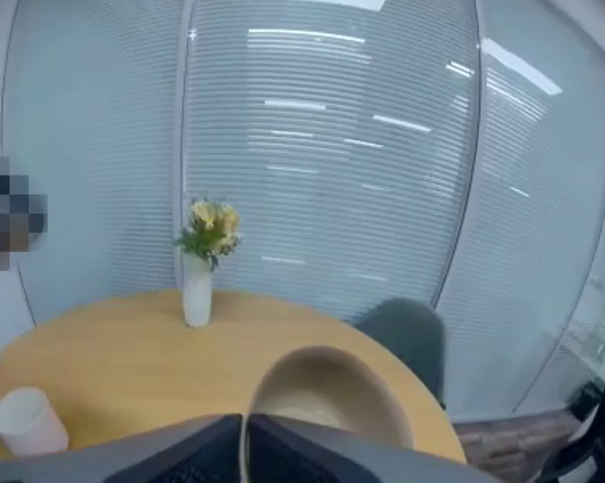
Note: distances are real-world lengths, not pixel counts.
what is distance between the spot at (390,335) and the spot at (377,88)
A rough figure will do.
=> It's about 35 inches.
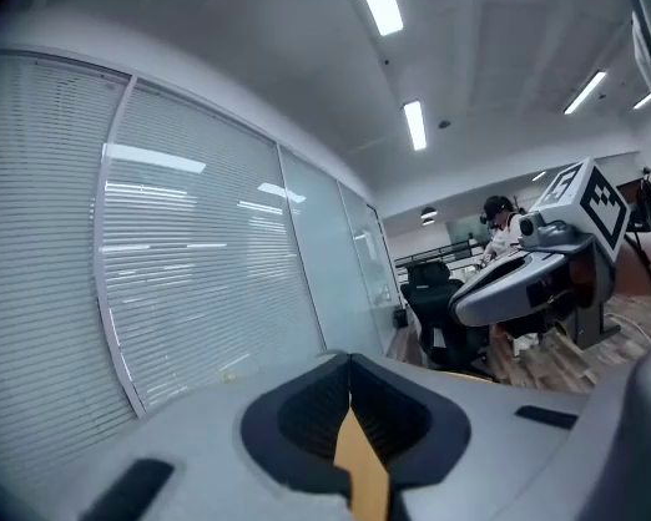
what is distance between the spot at (478,132) and the spot at (484,282)
A rough figure will do.
=> It's about 199 inches.
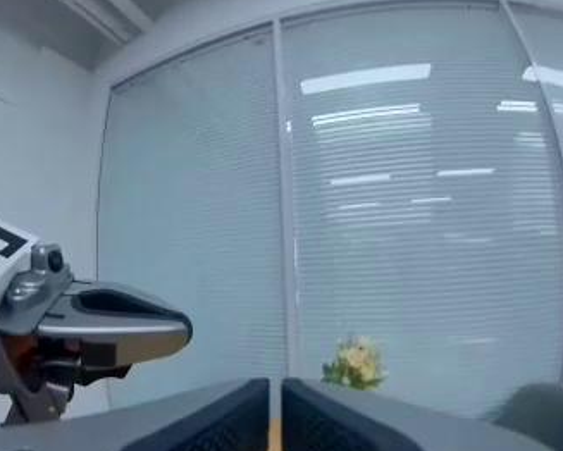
what is distance between the spot at (469,55) and the spot at (191,260)
A rough figure will do.
=> It's about 58 inches.
